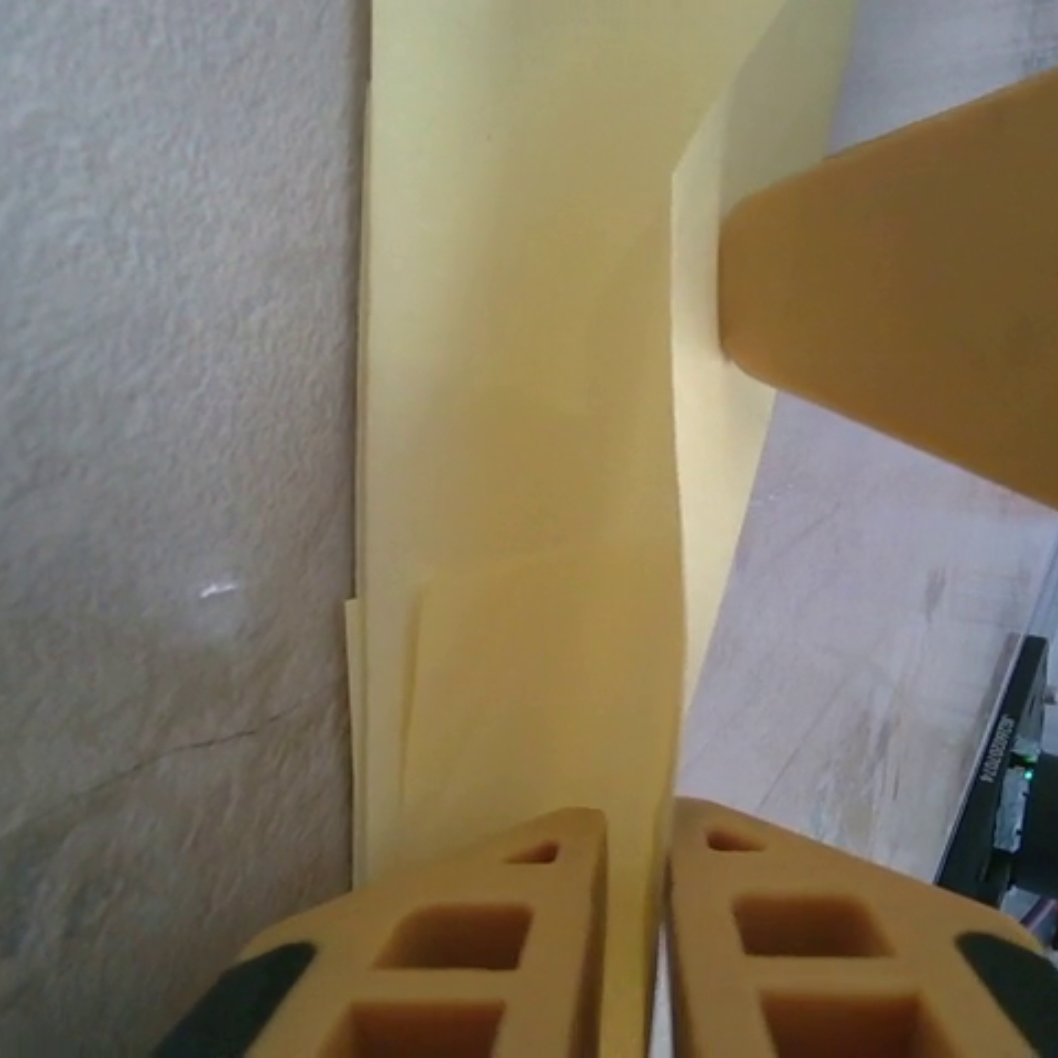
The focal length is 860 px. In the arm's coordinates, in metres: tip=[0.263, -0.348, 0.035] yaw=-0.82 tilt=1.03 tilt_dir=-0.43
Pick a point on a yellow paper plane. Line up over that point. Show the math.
Yellow paper plane: at (519, 397)
Going straight down, the gripper lands at: (516, 801)
Offset right in the image ≈ 0.000 m
Offset up in the image ≈ 0.047 m
Image right, in the arm's axes = (cos(yaw), sin(yaw)) = (cos(-0.82), sin(-0.82)) = (0.682, -0.731)
Image up, in the arm's axes = (-sin(yaw), cos(yaw)) = (0.731, 0.682)
Move = offset right × image right + offset up × image up = 0.000 × (0.682, -0.731) + 0.047 × (0.731, 0.682) = (0.034, 0.032) m
Goal = tip + move = (0.263, -0.348) + (0.034, 0.032) = (0.297, -0.316) m
Length of the move = √(0.034² + 0.032²) = 0.047 m
Lined up before the move (within 0.02 m)? 0.047 ≥ 0.02, so no
